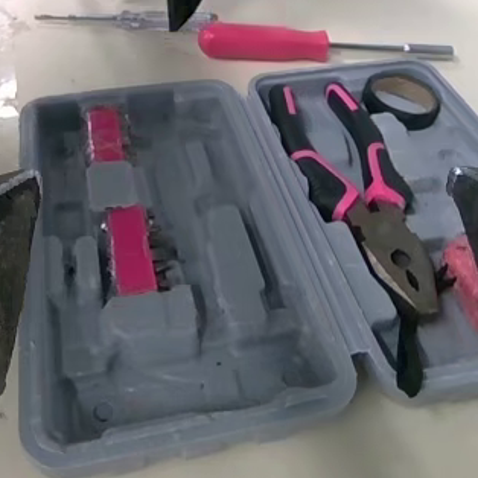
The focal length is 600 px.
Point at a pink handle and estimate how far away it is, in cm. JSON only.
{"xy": [241, 41], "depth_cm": 37.8}
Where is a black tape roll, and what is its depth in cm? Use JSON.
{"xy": [396, 84], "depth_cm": 34.4}
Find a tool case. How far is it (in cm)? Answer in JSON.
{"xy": [244, 353], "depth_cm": 22.6}
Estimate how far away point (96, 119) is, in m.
0.314
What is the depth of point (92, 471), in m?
0.193
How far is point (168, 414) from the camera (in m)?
0.210
